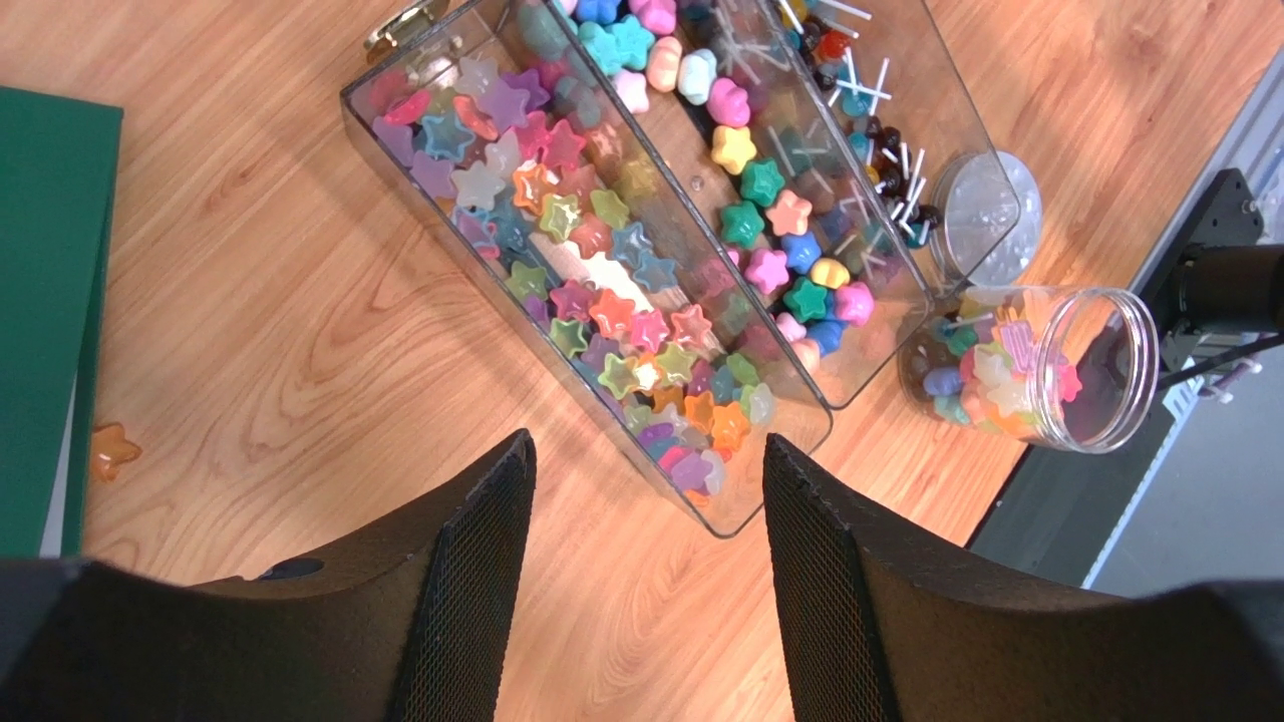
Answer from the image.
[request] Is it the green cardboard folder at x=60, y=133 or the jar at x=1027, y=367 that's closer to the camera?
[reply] the green cardboard folder
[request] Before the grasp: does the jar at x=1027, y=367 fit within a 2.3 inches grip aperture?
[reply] no
